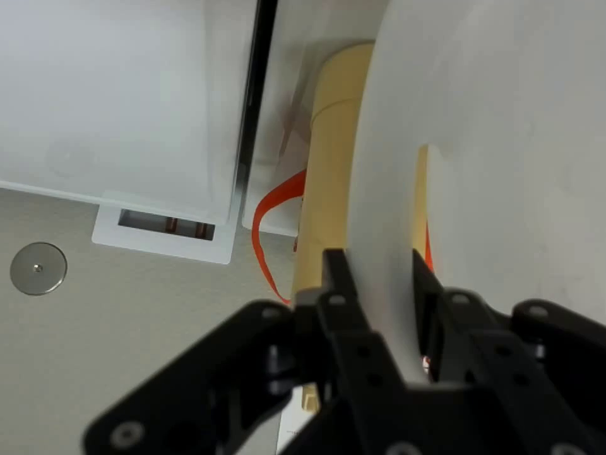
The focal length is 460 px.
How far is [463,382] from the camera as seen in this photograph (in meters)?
0.106

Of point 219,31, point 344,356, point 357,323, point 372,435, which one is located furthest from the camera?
point 219,31

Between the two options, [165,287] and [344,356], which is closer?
[344,356]

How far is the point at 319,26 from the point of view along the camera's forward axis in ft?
1.100

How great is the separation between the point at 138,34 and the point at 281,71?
0.119 m

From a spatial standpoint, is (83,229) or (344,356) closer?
(344,356)

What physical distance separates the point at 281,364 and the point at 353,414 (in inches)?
1.71

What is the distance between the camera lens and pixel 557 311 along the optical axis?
12.2 centimetres

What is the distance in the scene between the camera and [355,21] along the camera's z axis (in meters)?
0.327

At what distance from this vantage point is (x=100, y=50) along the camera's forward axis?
0.395 metres

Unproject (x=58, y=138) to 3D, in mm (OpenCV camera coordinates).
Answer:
(-320, -116, 594)

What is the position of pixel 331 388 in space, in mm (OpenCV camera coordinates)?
(6, 36, 103)

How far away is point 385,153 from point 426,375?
7.0 cm

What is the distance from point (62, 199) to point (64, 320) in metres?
0.245

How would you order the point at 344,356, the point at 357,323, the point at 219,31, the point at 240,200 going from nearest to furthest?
the point at 344,356 < the point at 357,323 < the point at 219,31 < the point at 240,200

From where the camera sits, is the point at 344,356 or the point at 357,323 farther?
the point at 357,323

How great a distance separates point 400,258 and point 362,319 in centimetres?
3.6

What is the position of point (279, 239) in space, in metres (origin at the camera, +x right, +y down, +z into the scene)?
(-0.052, 0.027, 0.998)

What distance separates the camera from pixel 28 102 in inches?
19.86

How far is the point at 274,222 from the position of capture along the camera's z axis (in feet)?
2.657

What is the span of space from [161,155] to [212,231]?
0.391 metres

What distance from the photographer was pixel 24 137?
602mm

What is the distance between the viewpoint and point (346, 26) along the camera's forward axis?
0.332 meters
